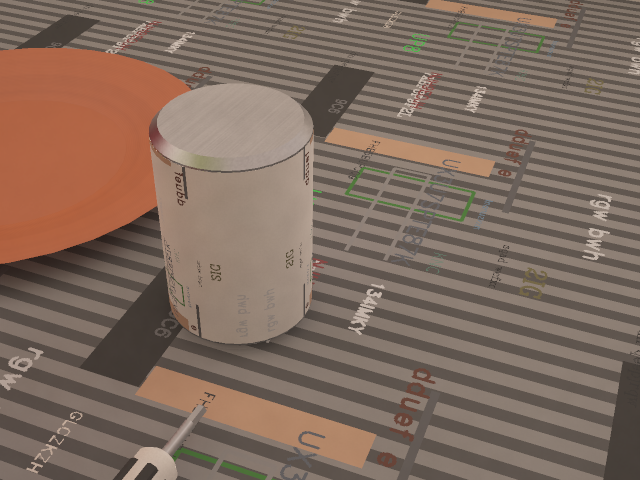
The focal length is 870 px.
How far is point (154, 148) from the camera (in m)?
0.381
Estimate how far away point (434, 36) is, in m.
0.719
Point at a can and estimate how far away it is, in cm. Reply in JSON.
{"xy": [235, 210], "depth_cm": 37.9}
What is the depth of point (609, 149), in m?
0.583
